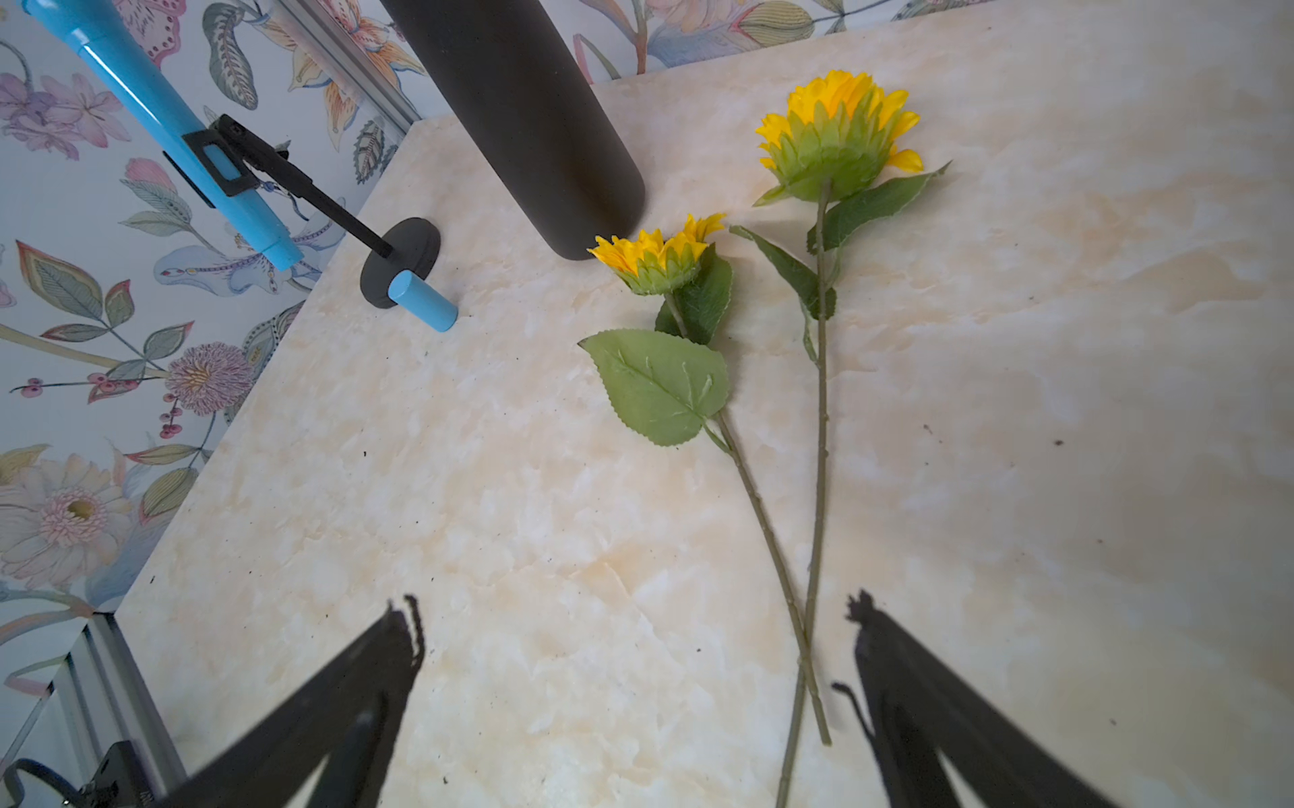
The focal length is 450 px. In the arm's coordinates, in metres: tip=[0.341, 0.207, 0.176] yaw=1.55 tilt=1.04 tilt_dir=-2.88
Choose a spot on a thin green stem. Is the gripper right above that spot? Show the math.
Thin green stem: pixel (824, 197)
Where the gripper would land: (775, 656)
Offset right in the image ≈ 0.070 m
Offset up in the image ≈ 0.237 m
Image right, in the arm's axes = (cos(yaw), sin(yaw)) = (cos(1.55), sin(1.55)) = (0.021, 1.000)
Image up, in the arm's axes = (-sin(yaw), cos(yaw)) = (-1.000, 0.021)
Move = offset right * image right + offset up * image up = 0.070 * (0.021, 1.000) + 0.237 * (-1.000, 0.021) = (-0.236, 0.075) m
Goal = tip + move = (0.341, 0.207) + (-0.236, 0.075) = (0.105, 0.282) m
Length of the move = sqrt((-0.236)^2 + 0.075^2) = 0.248 m
Lined up (within 0.02 m)? 0.248 >= 0.02, so no
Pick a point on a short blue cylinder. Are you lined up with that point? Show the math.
Short blue cylinder: pixel (411, 293)
Where the gripper would land: (775, 656)
Offset right in the image ≈ -0.273 m
Offset up in the image ≈ 0.265 m
Image right, in the arm's axes = (cos(yaw), sin(yaw)) = (cos(1.55), sin(1.55)) = (0.021, 1.000)
Image up, in the arm's axes = (-sin(yaw), cos(yaw)) = (-1.000, 0.021)
Move = offset right * image right + offset up * image up = -0.273 * (0.021, 1.000) + 0.265 * (-1.000, 0.021) = (-0.271, -0.267) m
Goal = tip + move = (0.341, 0.207) + (-0.271, -0.267) = (0.070, -0.060) m
Length of the move = sqrt((-0.271)^2 + (-0.267)^2) = 0.380 m
Lined up (within 0.02 m)? 0.380 >= 0.02, so no
